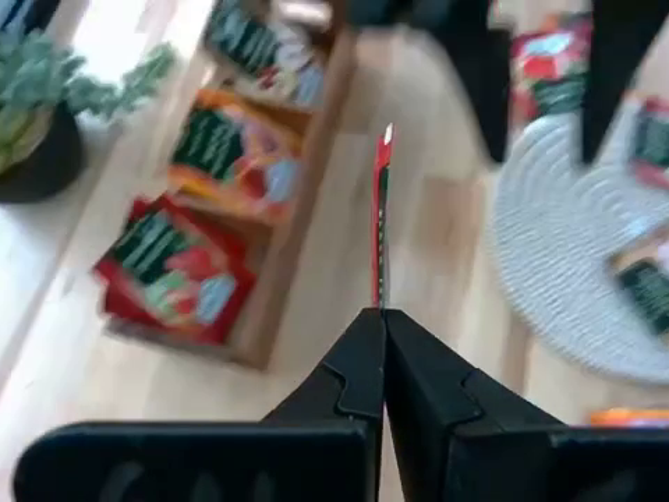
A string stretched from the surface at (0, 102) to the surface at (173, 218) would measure 0.117 m.
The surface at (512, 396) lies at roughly 0.064 m from the camera.
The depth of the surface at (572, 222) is 0.293 m.
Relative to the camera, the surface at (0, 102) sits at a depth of 0.257 m.
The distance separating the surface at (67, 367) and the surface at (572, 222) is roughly 0.336 m.
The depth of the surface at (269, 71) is 0.299 m.
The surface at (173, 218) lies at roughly 0.254 m from the camera.
